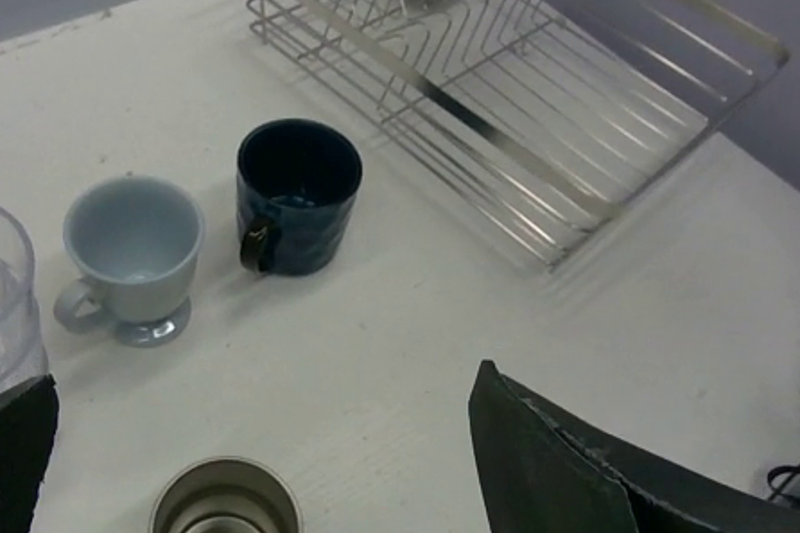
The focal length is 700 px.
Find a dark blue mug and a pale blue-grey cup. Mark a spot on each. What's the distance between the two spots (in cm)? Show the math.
Dark blue mug: pixel (300, 171), depth ≈ 54.8 cm
Pale blue-grey cup: pixel (133, 228), depth ≈ 47.1 cm
Gap in the image plane ≈ 12.4 cm
Depth gap = 54.8 - 47.1 = 7.7 cm
Total distance = √(gap in the image plane² + depth gap²) = √(12.4² + 7.7²) = 14.6 cm
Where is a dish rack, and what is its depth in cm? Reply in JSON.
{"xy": [547, 81], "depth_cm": 70.8}
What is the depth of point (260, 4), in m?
0.700
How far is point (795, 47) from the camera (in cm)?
65.7
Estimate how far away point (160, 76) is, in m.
0.646
